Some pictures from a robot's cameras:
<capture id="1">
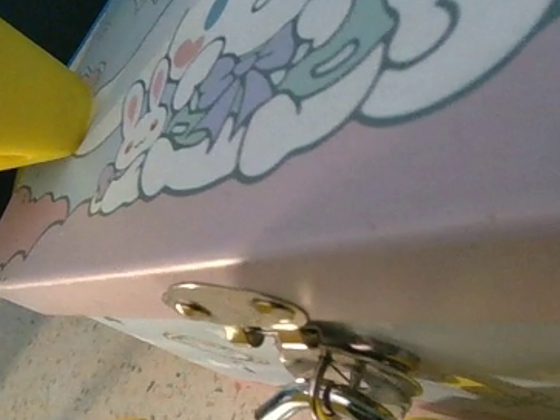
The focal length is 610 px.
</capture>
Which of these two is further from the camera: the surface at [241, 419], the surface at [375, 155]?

the surface at [241, 419]

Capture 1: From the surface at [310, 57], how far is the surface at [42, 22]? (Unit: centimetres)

approximately 65.9 centimetres

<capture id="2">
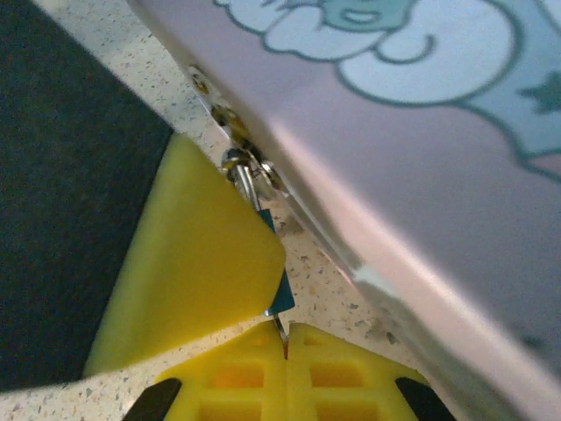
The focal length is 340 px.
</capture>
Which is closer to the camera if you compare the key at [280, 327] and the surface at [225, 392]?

the surface at [225, 392]

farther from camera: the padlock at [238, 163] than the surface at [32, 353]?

yes

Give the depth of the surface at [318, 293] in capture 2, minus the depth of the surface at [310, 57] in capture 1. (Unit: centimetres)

4.9 centimetres

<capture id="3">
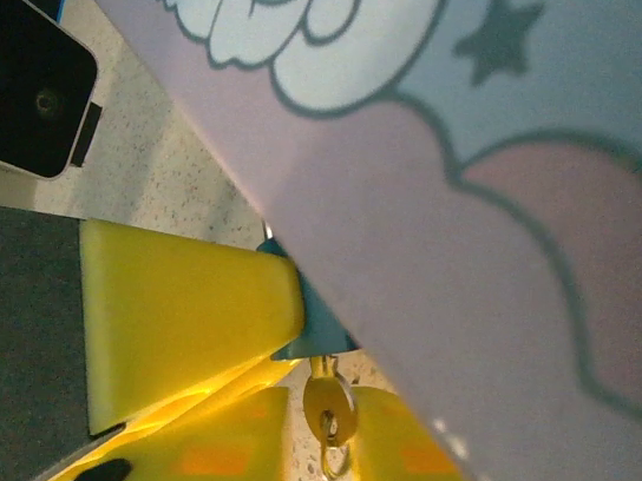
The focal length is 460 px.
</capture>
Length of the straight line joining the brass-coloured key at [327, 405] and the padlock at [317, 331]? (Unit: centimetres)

approximately 1.8 centimetres

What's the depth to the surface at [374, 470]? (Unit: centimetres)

approximately 6.2 centimetres

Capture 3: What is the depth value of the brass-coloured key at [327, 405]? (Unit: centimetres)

approximately 9.6 centimetres

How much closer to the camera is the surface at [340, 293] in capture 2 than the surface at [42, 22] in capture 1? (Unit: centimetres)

53.1 centimetres

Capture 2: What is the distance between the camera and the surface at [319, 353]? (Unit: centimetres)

approximately 7.3 centimetres

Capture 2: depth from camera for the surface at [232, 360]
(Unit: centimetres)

approximately 7.2 centimetres

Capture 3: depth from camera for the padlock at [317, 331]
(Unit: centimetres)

approximately 8.9 centimetres

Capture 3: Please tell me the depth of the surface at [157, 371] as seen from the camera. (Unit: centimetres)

approximately 7.0 centimetres

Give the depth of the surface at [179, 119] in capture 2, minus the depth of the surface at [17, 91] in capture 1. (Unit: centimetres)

6.7 centimetres

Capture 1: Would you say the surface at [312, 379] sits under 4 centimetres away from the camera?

no

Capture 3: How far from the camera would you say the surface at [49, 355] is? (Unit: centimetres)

approximately 6.6 centimetres

